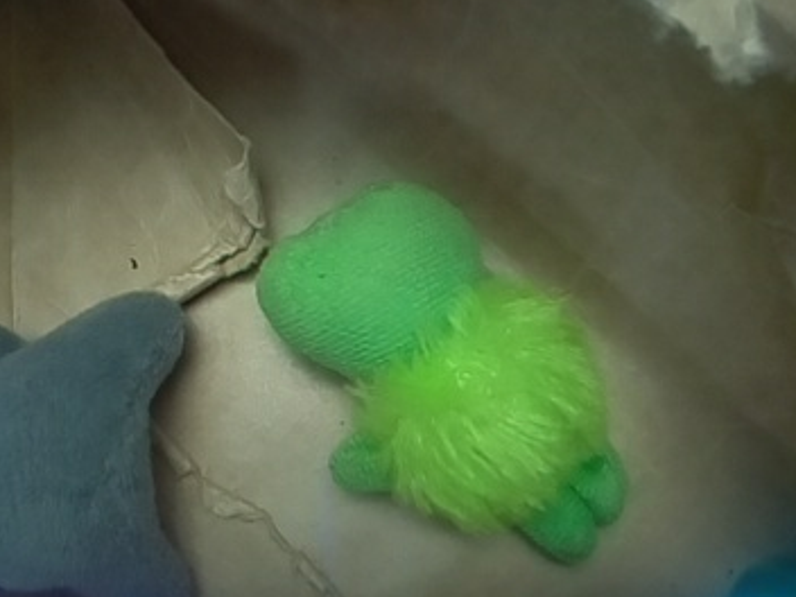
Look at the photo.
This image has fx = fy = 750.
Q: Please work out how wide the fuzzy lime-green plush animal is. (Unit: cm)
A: 4.1 centimeters
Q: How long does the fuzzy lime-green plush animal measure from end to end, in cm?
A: 6.1 centimeters
